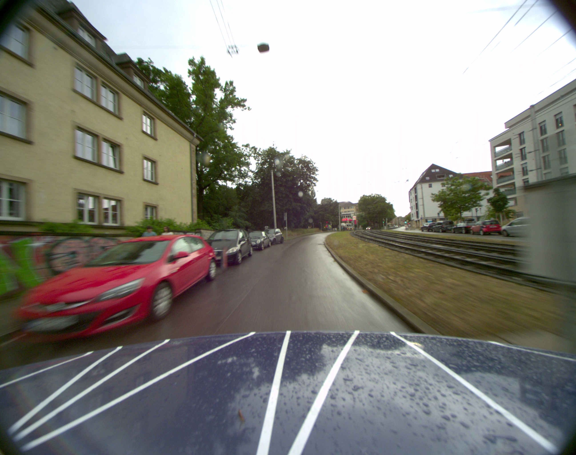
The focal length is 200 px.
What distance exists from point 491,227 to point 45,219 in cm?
3450

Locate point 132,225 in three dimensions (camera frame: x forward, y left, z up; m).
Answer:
(14.62, 11.30, 0.29)

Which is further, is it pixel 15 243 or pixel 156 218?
pixel 156 218

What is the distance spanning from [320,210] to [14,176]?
74419 mm

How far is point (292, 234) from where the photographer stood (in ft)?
115

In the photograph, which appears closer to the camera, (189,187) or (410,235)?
(189,187)

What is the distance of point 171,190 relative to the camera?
61.4 feet

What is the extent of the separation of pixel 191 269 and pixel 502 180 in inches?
2381

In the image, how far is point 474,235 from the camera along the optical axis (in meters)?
22.8

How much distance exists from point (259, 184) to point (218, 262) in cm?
3206

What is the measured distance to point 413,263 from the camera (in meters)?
7.15

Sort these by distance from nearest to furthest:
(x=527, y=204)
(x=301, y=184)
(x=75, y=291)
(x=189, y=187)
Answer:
(x=527, y=204)
(x=75, y=291)
(x=189, y=187)
(x=301, y=184)

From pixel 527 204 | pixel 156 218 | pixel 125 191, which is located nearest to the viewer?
pixel 527 204

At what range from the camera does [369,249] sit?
460 inches

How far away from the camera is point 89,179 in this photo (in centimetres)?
1203

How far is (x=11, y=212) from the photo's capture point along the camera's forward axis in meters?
10.0

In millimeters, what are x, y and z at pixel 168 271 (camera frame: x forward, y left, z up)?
(4000, 2391, -820)

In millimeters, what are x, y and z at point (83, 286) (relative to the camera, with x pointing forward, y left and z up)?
(3126, 3179, -880)

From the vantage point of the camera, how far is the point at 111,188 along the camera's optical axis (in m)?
13.3

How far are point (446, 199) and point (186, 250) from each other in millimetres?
37207

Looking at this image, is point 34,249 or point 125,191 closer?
point 34,249

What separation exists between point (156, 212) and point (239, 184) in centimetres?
2378

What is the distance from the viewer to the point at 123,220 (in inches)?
552
